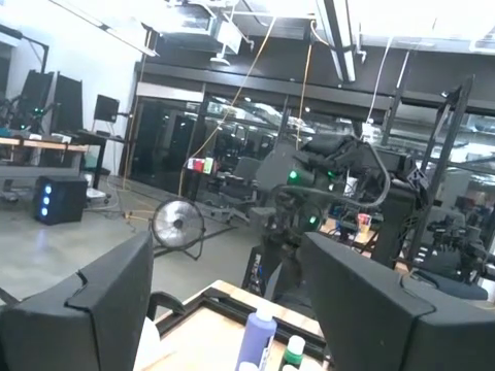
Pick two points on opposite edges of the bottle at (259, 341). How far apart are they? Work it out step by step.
True size ≈ 4.7 cm
Endpoints: (243, 337), (271, 344)
Apparent size = √((271 - 243)² + (344 - 337)²) = 29 px
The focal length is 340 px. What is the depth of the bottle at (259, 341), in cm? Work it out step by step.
Distance = focal length × true size / apparent size = 340 × 4.7 / 29 = 55.1 cm
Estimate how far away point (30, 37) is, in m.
4.353
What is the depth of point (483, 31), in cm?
353.3
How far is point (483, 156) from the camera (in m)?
3.987
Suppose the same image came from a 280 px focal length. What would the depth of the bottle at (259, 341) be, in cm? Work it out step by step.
Distance = focal length × true size / apparent size = 280 × 4.7 / 29 = 45.4 cm
